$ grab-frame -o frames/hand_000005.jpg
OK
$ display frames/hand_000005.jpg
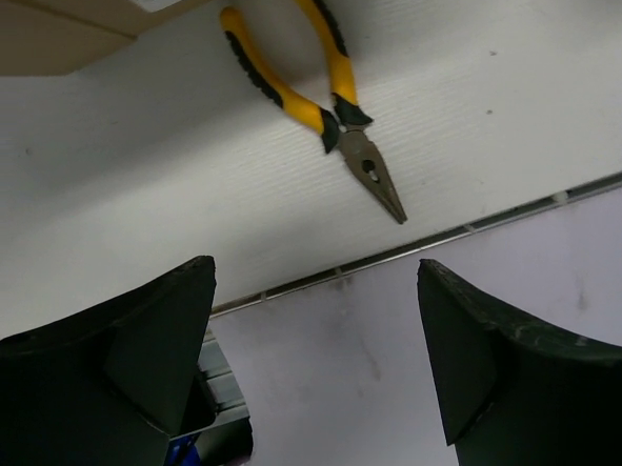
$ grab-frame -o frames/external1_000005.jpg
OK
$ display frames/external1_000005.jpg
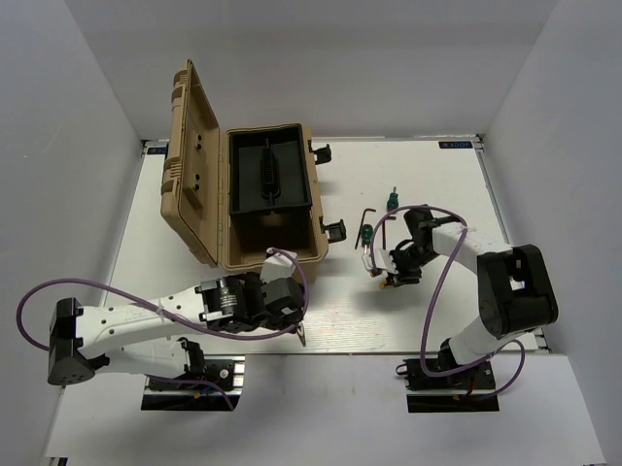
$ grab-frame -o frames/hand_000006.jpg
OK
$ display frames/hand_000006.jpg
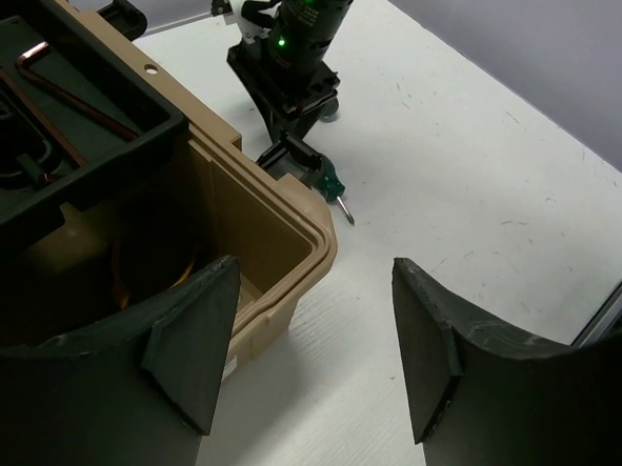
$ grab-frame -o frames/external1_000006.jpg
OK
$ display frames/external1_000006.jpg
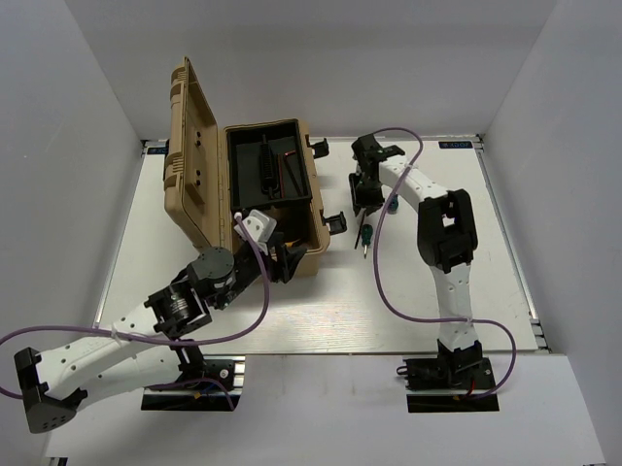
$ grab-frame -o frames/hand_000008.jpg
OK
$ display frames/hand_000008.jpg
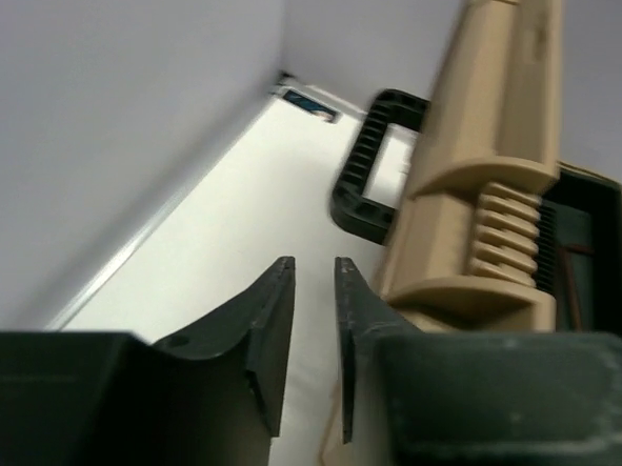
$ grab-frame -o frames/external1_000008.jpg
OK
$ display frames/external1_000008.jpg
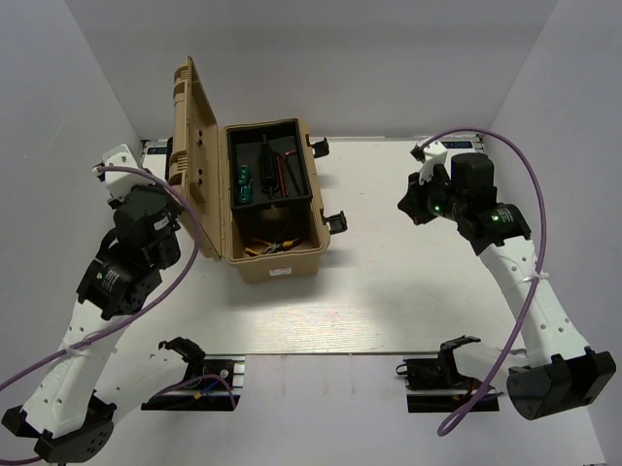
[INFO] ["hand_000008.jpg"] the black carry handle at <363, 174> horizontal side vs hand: right
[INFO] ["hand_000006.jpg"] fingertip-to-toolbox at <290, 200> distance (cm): 14.1
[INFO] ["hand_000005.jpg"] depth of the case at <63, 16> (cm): 14.7
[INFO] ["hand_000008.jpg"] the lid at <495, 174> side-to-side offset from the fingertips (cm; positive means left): -6.8
